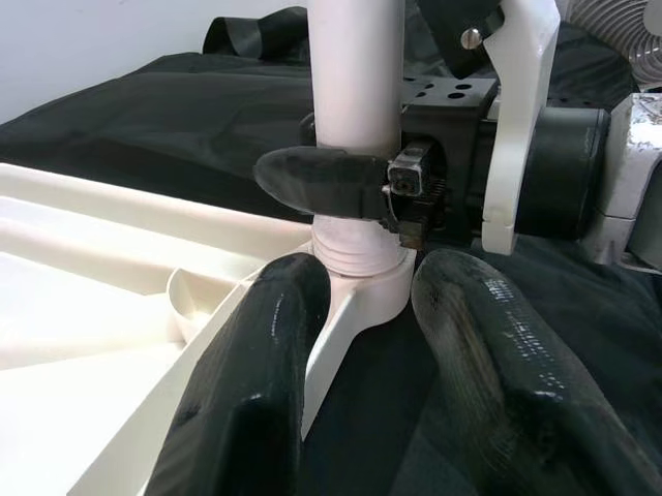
[INFO] lens-to-surface at (473, 219) distance (mm): 154
[INFO] lens-to-surface at (50, 276) distance (mm): 248
[INFO] camera-to-surface at (470, 289) distance (mm): 73
[INFO] Distance (the surface at (377, 150), the surface at (473, 219)) (mm): 45
[INFO] the surface at (593, 142) vs the surface at (377, 150) closest: surface at (593, 142)
